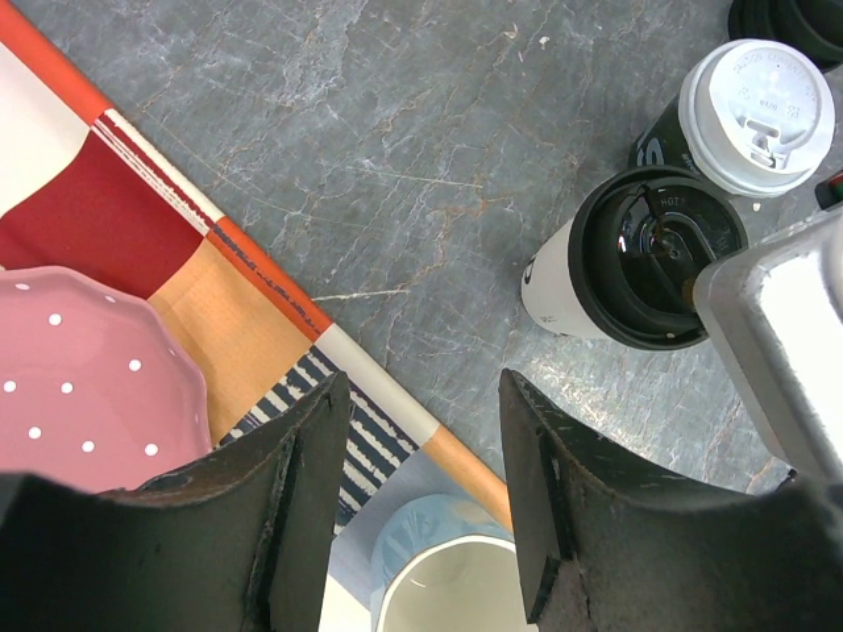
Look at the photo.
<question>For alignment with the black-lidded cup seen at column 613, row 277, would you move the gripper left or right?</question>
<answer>right</answer>
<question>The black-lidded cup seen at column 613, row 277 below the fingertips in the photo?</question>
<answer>no</answer>
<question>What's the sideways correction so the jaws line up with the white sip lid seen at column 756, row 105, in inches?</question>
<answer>right by 7.1 inches</answer>
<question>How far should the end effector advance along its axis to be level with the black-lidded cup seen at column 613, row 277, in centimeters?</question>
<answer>8.1 centimeters</answer>
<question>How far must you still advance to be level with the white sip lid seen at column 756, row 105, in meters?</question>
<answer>0.186 meters</answer>
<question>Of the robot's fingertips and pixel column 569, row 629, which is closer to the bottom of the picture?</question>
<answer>pixel column 569, row 629</answer>
